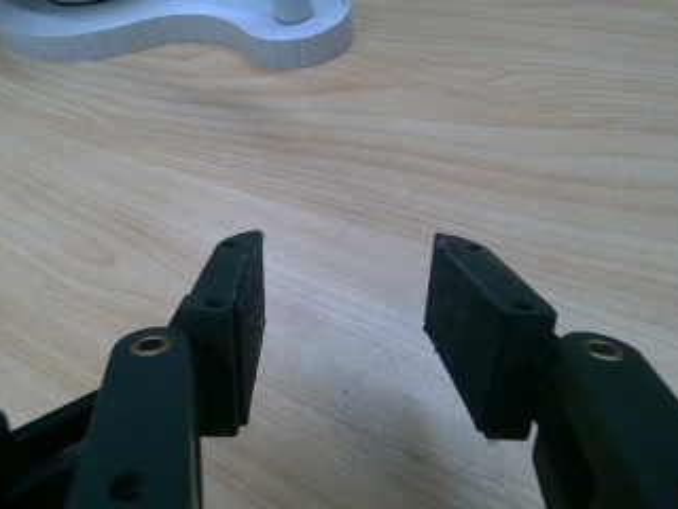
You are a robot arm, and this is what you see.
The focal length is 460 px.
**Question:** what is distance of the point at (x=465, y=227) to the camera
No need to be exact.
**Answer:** 16cm

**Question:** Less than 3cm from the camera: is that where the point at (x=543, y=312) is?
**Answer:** nope

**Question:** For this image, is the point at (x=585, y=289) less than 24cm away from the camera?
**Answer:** yep

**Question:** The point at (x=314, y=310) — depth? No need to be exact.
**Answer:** 14cm

